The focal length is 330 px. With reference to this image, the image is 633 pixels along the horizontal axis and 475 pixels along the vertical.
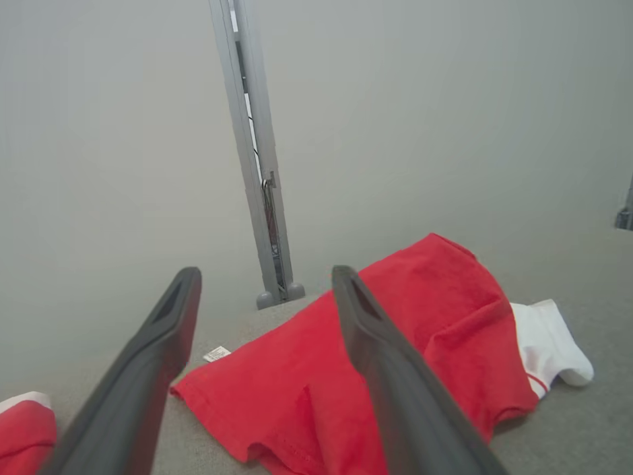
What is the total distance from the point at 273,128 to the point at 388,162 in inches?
10.13

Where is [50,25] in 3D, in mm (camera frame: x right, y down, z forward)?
(-402, -327, 450)

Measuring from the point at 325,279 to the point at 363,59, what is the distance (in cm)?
45.5

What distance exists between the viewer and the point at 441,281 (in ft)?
1.090

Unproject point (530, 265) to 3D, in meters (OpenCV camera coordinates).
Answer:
(0.292, 0.038, 0.486)

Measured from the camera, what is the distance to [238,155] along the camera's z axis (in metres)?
0.615

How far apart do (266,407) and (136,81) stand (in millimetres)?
540

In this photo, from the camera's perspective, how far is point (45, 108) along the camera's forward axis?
47.7 cm

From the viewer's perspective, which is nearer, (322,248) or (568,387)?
(568,387)

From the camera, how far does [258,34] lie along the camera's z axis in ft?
1.886

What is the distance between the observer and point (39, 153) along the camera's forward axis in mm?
491

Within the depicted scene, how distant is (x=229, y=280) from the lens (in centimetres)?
68.4

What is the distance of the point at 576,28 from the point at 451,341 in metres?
0.864

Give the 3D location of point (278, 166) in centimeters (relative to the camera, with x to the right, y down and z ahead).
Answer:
(-7.7, -14.0, 65.9)

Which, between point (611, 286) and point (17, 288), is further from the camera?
point (17, 288)

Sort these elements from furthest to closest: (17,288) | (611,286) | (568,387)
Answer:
1. (17,288)
2. (611,286)
3. (568,387)

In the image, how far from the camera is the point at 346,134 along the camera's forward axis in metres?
0.684

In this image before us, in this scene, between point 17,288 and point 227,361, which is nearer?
point 227,361

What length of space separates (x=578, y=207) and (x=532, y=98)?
14.04 inches

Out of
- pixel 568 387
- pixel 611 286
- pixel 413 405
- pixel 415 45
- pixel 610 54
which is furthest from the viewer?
pixel 610 54

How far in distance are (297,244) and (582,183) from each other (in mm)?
781

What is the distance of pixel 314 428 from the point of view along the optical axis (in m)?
0.241

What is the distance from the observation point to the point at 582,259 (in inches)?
19.24
